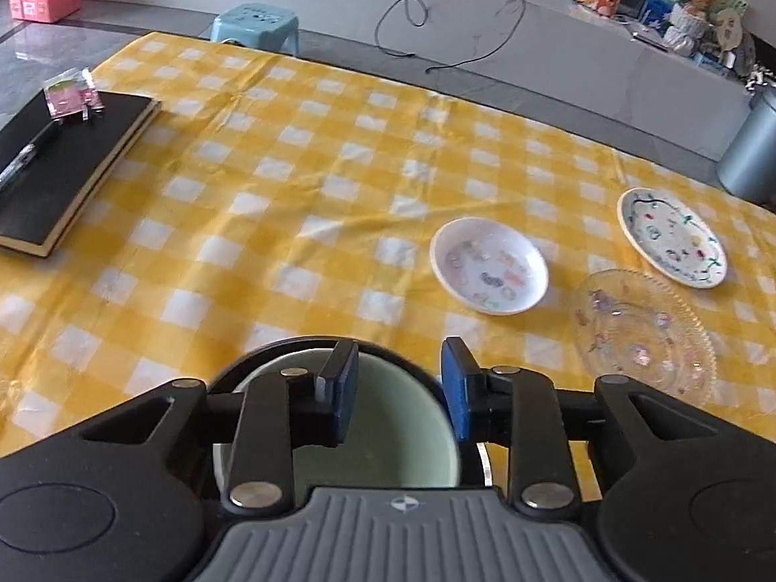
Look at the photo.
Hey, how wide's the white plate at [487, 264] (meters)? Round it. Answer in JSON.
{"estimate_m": 0.10}
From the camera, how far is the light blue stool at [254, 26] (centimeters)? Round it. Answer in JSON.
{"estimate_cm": 118}
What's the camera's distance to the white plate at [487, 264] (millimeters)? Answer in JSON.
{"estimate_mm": 393}
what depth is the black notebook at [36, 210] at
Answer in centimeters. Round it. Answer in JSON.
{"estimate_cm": 30}
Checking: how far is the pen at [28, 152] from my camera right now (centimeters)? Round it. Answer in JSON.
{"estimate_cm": 33}
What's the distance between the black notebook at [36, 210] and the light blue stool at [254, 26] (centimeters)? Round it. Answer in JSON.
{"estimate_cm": 102}
